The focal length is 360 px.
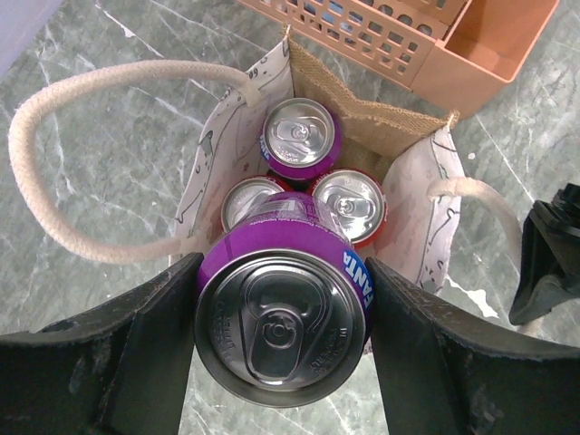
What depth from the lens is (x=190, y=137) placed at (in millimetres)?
392

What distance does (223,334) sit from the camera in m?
0.115

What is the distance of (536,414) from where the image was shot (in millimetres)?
50

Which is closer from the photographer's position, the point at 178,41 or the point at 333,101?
the point at 333,101

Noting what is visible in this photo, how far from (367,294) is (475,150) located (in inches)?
12.48

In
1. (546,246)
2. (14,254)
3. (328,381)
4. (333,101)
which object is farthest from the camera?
(14,254)

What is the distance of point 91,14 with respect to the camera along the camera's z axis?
0.410 metres

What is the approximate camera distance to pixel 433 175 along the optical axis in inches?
10.12

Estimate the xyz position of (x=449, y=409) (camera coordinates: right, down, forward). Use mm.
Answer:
(33, 39, 72)

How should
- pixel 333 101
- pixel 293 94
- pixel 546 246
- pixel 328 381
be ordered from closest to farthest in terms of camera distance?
pixel 328 381 < pixel 546 246 < pixel 333 101 < pixel 293 94

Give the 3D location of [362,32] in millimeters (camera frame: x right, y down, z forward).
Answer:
(69, -178, 333)

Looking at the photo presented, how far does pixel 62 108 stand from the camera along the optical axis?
1.319 feet

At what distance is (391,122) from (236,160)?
0.121m

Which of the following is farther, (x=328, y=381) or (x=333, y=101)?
(x=333, y=101)

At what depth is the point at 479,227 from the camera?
0.363 meters

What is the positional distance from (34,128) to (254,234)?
121 mm

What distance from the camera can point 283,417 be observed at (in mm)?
365

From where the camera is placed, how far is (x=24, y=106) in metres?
0.154

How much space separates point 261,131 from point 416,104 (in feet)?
0.636

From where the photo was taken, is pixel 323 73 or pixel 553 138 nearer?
pixel 323 73

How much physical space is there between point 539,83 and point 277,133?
0.299m

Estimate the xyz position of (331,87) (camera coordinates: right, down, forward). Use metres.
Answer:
(0.029, -0.090, 0.240)

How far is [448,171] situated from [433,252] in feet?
0.178
